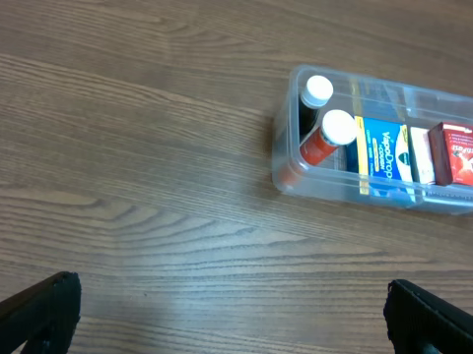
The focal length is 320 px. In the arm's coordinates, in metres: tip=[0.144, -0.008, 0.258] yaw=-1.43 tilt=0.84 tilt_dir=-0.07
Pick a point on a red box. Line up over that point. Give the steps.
Red box: pixel (461, 144)
Going straight down, the gripper lands at: (172, 295)
Gap right in the image ≈ 0.346 m
Gap up in the image ≈ 0.184 m
Image right, in the arm's axes = (cos(yaw), sin(yaw)) = (cos(-1.43), sin(-1.43)) = (0.140, -0.990)
Image up, in the arm's axes = (-sin(yaw), cos(yaw)) = (0.990, 0.140)
Move = gap right × image right + gap up × image up = 0.346 × (0.140, -0.990) + 0.184 × (0.990, 0.140) = (0.231, -0.317) m
Goal = tip + move = (0.144, -0.008) + (0.231, -0.317) = (0.375, -0.325) m
Length of the move = √(0.231² + (-0.317)²) = 0.392 m
Lined up before moving (within 0.02 m)? 0.392 ≥ 0.02, so no
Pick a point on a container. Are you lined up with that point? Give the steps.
Container: pixel (382, 99)
Going straight down, the gripper lands at: (172, 295)
Gap right in the image ≈ 0.240 m
Gap up in the image ≈ 0.235 m
Image right, in the arm's axes = (cos(yaw), sin(yaw)) = (cos(-1.43), sin(-1.43)) = (0.140, -0.990)
Image up, in the arm's axes = (-sin(yaw), cos(yaw)) = (0.990, 0.140)
Move = gap right × image right + gap up × image up = 0.240 × (0.140, -0.990) + 0.235 × (0.990, 0.140) = (0.266, -0.205) m
Goal = tip + move = (0.144, -0.008) + (0.266, -0.205) = (0.410, -0.213) m
Length of the move = √(0.266² + (-0.205)²) = 0.336 m
Lined up (within 0.02 m)? 0.336 ≥ 0.02, so no
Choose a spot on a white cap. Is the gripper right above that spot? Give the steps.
White cap: pixel (316, 93)
Going straight down, the gripper lands at: (172, 295)
Gap right in the image ≈ 0.125 m
Gap up in the image ≈ 0.196 m
Image right, in the arm's axes = (cos(yaw), sin(yaw)) = (cos(-1.43), sin(-1.43)) = (0.140, -0.990)
Image up, in the arm's axes = (-sin(yaw), cos(yaw)) = (0.990, 0.140)
Move = gap right × image right + gap up × image up = 0.125 × (0.140, -0.990) + 0.196 × (0.990, 0.140) = (0.212, -0.096) m
Goal = tip + move = (0.144, -0.008) + (0.212, -0.096) = (0.356, -0.104) m
Length of the move = √(0.212² + (-0.096)²) = 0.233 m
Lined up (within 0.02 m)? 0.233 ≥ 0.02, so no
